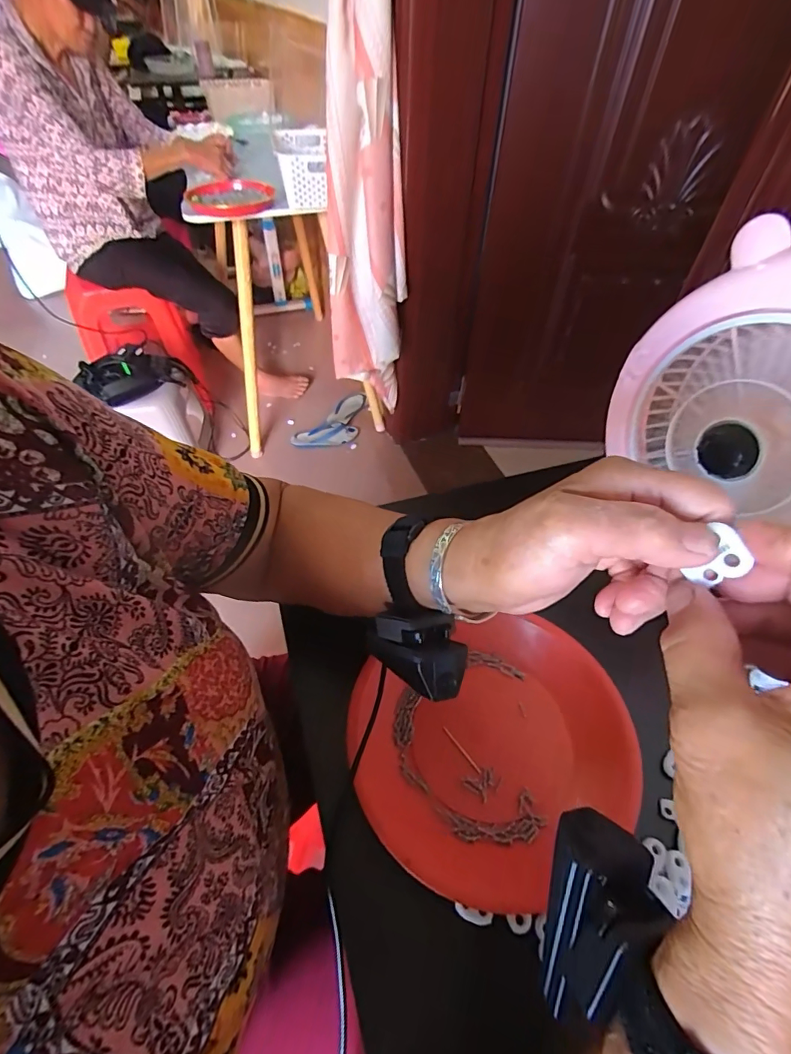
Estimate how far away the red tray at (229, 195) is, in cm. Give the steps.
Edges: (184, 198), (275, 198)
True size ~ 23.3 cm
Size in pixels = 275 - 184 = 91 px
Focal length ~ 460 px
Depth = focal length * true size / size in pixels = 460 * 23.3 / 91 = 117.8 cm
